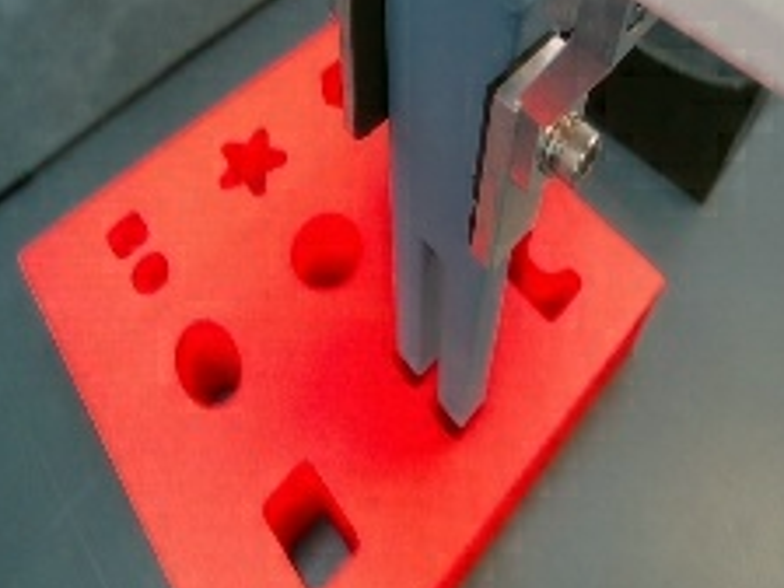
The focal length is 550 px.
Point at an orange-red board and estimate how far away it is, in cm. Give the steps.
Position in the image: (229, 344)
Edge pixels: (77, 210), (495, 523)
Apparent size = sqrt((495 - 77)**2 + (523 - 210)**2) = 522 px
Actual size ~ 24.0 cm
Depth = focal length * actual size / apparent size = 550 * 24.0 / 522 = 25.3 cm
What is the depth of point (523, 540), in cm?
25.9
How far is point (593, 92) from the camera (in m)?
0.371
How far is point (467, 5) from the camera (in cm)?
12.0
